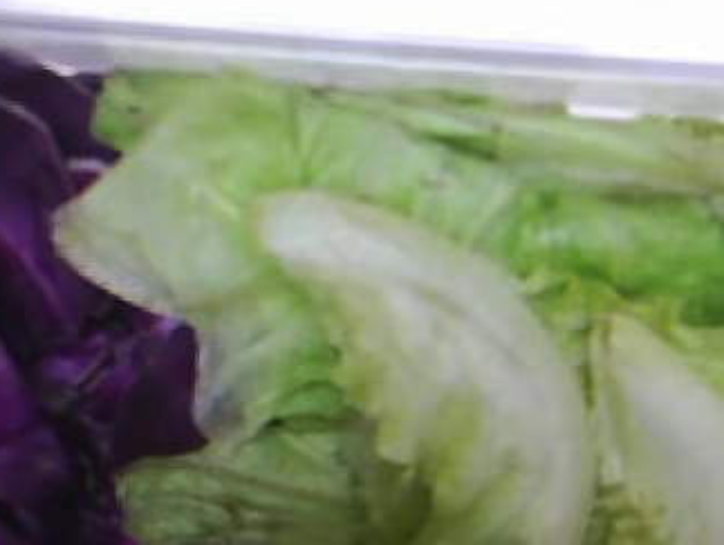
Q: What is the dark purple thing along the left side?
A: It looks like leaves of red cabbage.
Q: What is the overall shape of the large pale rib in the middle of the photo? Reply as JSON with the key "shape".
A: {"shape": "curved"}
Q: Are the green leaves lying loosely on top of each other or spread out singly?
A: The green leaves are lying loosely on top of each other.
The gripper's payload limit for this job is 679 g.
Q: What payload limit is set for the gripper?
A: 679 g
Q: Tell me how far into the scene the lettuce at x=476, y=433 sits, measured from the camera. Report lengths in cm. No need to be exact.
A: 12cm
